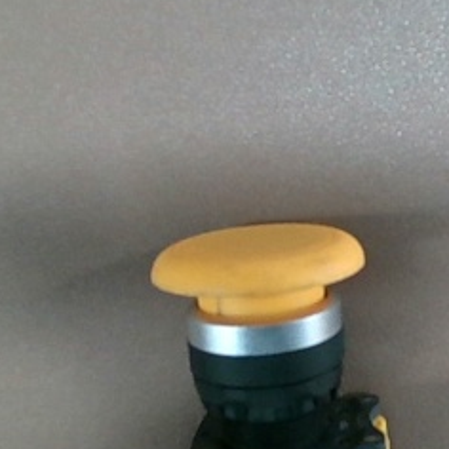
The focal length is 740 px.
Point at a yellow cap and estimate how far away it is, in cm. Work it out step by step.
Pixel: (271, 271)
Edge pixels: (153, 280), (362, 266)
Size in pixels = sqrt((362 - 153)^2 + (280 - 266)^2) = 209 px
True size: about 3.9 cm
Distance = focal length * true size / size in pixels = 740 * 3.9 / 209 = 13.8 cm
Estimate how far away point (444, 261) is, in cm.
15.6
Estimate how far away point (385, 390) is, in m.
0.159
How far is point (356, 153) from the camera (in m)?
0.153
